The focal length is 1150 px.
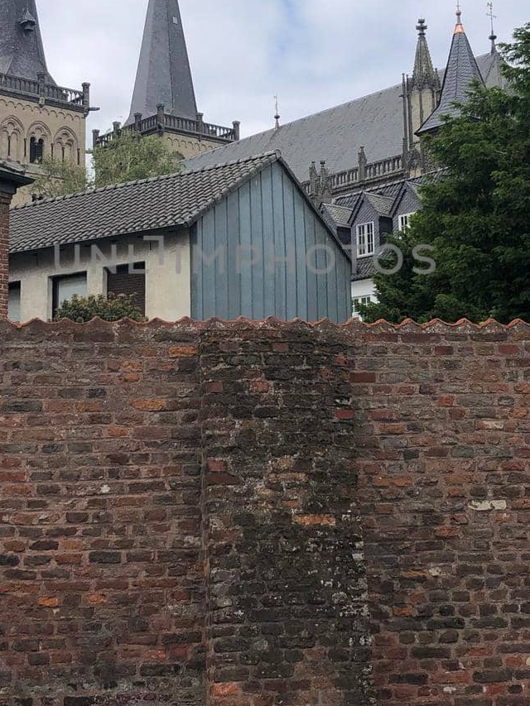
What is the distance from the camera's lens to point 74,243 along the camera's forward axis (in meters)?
25.0

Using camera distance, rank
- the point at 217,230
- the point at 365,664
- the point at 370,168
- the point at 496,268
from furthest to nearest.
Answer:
the point at 370,168 → the point at 217,230 → the point at 496,268 → the point at 365,664

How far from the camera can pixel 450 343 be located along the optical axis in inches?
311

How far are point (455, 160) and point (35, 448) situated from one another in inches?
495

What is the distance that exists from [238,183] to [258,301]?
2594 mm

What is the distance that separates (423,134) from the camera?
97.6 ft

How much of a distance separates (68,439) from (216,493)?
1093 millimetres

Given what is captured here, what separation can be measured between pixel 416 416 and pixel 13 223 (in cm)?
2171

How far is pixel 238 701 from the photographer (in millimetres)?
6990

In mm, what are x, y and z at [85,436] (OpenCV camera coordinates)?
(-1169, 541, 7575)

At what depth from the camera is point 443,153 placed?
61.4ft

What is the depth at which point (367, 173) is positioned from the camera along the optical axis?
6996 centimetres

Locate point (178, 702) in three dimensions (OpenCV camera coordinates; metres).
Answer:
(-0.54, 2.18, 7.45)

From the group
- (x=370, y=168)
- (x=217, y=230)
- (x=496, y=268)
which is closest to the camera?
(x=496, y=268)

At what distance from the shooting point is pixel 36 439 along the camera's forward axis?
7542 mm

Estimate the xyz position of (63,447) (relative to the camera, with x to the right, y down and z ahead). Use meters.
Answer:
(-1.31, 0.61, 7.55)

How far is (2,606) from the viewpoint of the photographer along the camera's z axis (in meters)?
7.41

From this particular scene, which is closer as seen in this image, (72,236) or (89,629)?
(89,629)

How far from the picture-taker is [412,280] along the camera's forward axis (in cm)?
2490

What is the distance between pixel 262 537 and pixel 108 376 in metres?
1.49

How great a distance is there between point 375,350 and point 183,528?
173 centimetres

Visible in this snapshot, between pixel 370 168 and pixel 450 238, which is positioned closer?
pixel 450 238

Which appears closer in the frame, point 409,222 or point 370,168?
point 409,222
